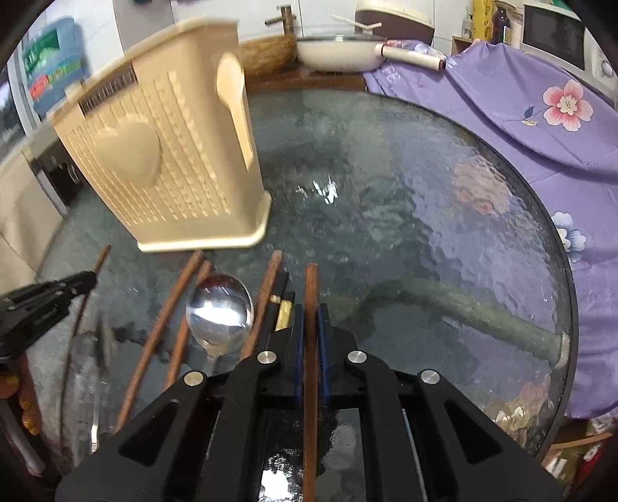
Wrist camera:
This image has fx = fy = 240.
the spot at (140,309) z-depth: 15.4 centimeters
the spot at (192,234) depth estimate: 17.6 centimeters
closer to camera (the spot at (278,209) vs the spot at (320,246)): the spot at (320,246)
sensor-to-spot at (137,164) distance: 11.4 centimeters
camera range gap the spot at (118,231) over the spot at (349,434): 12.2 centimeters
